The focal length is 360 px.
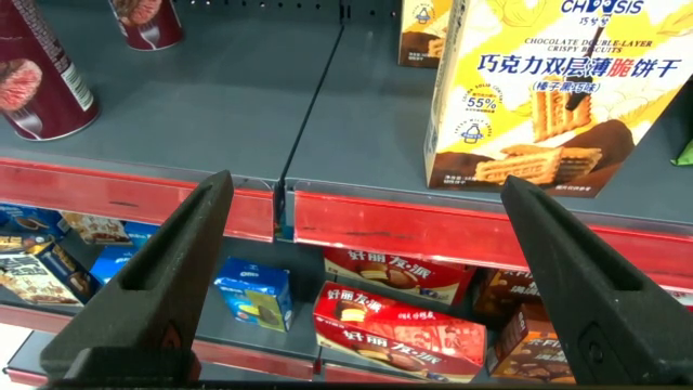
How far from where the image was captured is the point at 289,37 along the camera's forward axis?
0.422 m

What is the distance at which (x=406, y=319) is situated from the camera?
0.510 m

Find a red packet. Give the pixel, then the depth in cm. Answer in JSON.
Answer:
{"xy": [402, 324], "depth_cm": 50.6}

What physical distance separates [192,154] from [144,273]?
0.748ft

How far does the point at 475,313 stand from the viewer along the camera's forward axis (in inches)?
24.37

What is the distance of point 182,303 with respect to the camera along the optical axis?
0.268 ft

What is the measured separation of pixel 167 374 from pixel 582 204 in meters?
0.277

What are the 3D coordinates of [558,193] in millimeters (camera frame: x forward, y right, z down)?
(252, 153, -1)

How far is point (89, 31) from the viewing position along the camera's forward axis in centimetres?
43.6

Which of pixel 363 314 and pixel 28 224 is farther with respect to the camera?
pixel 28 224

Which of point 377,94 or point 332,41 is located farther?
point 332,41

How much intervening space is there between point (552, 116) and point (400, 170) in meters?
0.108

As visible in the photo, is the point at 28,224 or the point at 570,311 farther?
the point at 28,224

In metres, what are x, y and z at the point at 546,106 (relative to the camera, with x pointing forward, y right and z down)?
(0.200, 0.115, -0.050)

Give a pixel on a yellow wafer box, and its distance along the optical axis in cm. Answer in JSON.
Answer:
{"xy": [543, 92], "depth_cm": 19.4}

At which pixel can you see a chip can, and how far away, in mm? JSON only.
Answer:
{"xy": [38, 75], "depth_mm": 268}

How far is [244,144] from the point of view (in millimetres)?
295

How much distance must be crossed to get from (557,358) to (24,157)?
64.1 centimetres

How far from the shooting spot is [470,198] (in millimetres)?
252

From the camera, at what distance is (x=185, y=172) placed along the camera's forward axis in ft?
0.909
